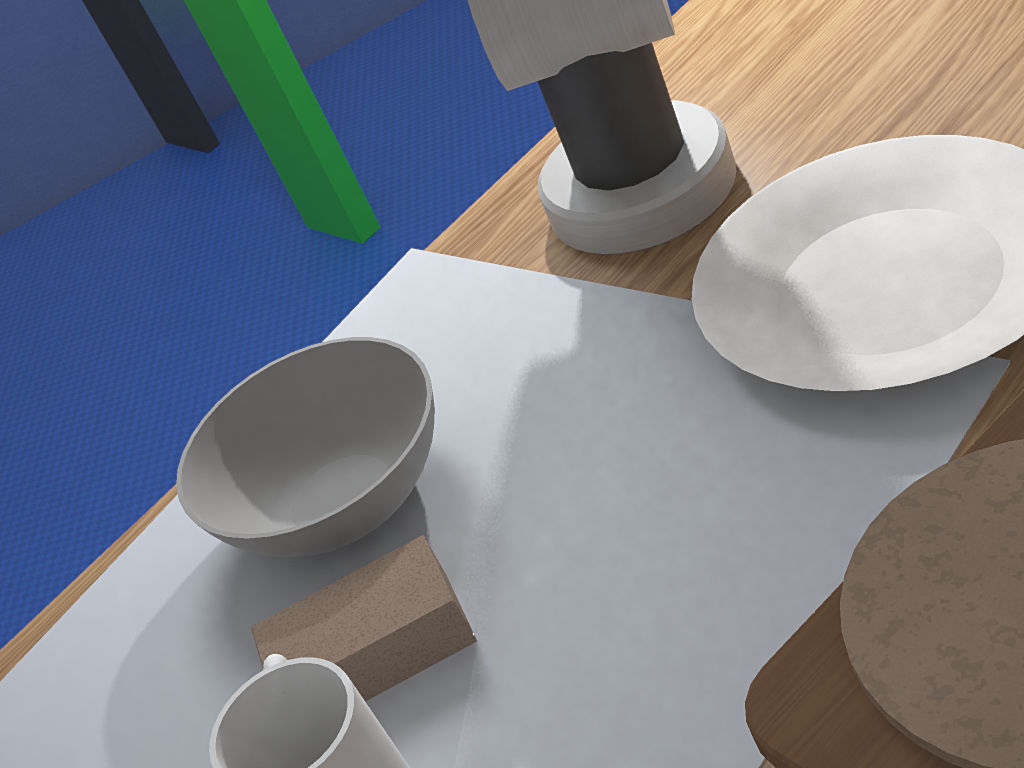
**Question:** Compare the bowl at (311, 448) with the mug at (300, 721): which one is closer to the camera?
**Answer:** the mug

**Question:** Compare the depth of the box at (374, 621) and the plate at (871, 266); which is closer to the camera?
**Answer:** the box

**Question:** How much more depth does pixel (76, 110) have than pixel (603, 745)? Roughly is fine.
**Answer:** about 2477 millimeters

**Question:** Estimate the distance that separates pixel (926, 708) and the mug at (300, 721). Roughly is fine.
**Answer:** about 423 millimeters

